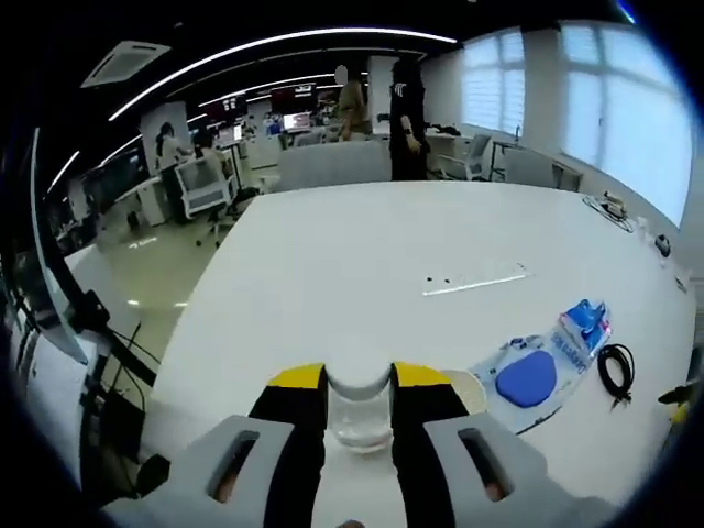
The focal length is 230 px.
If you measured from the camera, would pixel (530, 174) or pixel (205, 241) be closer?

pixel (530, 174)

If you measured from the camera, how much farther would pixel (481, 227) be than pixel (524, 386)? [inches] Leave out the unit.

13.8

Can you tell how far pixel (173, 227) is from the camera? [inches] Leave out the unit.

110.0

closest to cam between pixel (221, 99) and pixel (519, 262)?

pixel (519, 262)

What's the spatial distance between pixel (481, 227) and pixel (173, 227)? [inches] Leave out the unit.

157.0

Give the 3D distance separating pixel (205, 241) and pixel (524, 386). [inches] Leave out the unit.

114.9

